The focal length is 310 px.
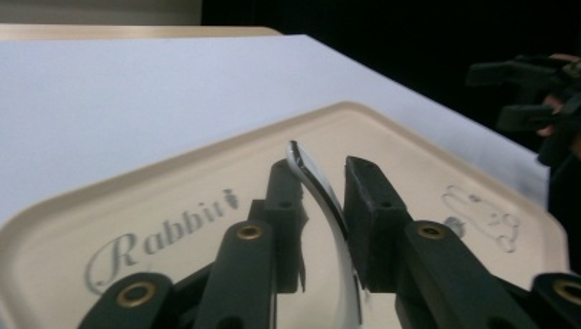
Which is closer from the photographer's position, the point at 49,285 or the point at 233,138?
the point at 49,285

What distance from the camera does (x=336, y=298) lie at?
0.589ft

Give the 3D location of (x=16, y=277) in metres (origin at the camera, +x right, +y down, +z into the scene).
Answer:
(-0.122, 0.051, 0.138)

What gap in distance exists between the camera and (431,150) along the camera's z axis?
14.30 inches

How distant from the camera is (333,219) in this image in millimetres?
96

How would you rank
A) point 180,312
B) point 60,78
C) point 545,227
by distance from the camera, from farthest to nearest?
point 545,227, point 60,78, point 180,312

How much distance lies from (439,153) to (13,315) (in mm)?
376

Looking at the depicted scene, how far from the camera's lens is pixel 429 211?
0.276 m

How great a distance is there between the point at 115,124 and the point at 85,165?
5.3 cm

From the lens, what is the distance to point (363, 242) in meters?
0.082

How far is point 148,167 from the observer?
20.4 cm

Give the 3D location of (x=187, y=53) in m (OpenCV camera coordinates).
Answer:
(-0.131, -0.140, 0.391)

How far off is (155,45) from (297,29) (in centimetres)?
99.4

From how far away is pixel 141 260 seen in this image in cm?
16.2

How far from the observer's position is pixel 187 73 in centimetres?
34.7

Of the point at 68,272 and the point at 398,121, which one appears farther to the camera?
the point at 398,121

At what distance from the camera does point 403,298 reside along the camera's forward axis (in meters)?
0.073

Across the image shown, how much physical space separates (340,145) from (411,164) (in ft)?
0.271

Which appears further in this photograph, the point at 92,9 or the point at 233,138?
the point at 92,9

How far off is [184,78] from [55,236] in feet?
0.725

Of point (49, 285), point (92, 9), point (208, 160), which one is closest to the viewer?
point (49, 285)

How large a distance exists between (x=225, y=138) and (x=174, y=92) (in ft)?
0.319

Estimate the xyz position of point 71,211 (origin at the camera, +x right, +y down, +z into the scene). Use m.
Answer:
(-0.121, 0.026, 0.170)
